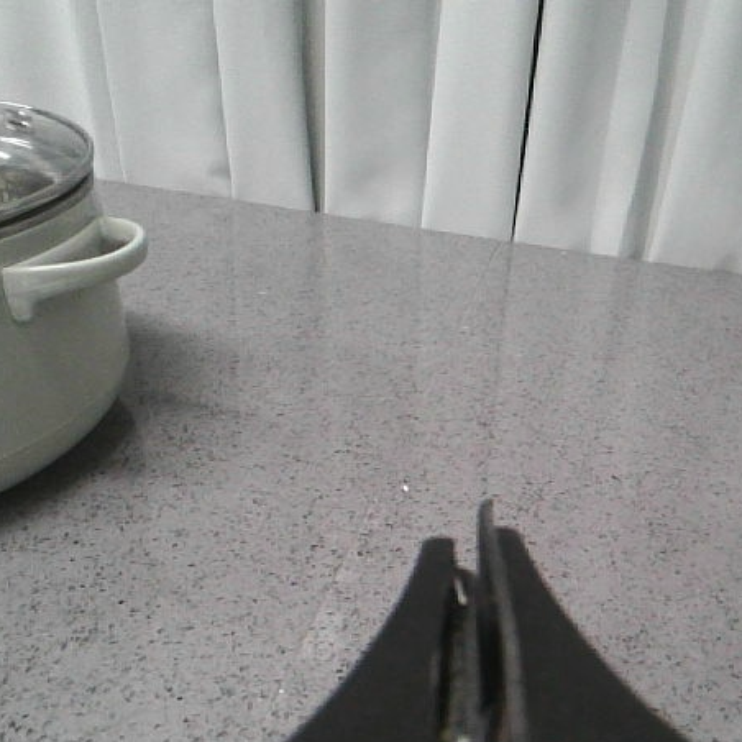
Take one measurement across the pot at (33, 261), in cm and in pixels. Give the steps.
Physical size ≈ 18.2 cm
Edge pixels: (41, 110), (41, 467)
Size in the image = 467 − 110 = 357 px
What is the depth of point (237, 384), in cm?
50.6
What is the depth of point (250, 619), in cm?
34.2
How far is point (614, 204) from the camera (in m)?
0.74
